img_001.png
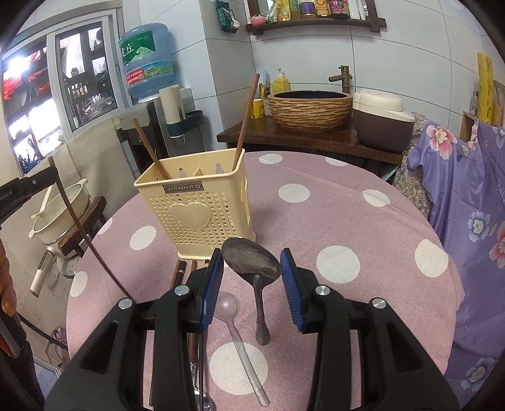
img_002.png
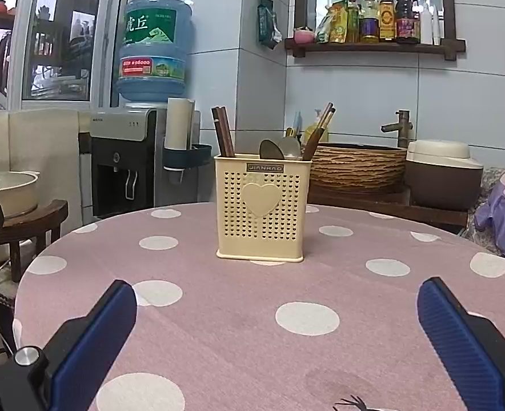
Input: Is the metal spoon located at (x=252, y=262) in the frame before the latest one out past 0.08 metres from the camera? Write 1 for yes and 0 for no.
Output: 1
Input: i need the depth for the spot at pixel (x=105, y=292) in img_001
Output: 0.255 metres.
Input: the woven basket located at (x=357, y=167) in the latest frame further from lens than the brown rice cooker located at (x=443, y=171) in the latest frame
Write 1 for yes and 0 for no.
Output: 1
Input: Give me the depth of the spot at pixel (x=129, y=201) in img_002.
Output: 1.181 metres.
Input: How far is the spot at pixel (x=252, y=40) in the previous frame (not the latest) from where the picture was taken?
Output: 0.856 metres.
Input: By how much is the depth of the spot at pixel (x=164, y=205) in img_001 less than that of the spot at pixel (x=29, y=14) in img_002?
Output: 0.665 metres.
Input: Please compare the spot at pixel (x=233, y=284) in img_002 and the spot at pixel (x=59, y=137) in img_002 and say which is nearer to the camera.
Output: The spot at pixel (x=233, y=284) in img_002.
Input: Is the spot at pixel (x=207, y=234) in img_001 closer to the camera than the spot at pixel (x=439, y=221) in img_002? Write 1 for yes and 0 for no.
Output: 1
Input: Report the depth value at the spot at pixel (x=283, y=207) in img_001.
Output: 0.378 metres.
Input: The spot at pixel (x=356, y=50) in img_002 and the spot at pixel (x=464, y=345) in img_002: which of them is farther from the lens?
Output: The spot at pixel (x=356, y=50) in img_002.
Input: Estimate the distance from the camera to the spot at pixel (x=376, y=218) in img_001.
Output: 0.309 metres.
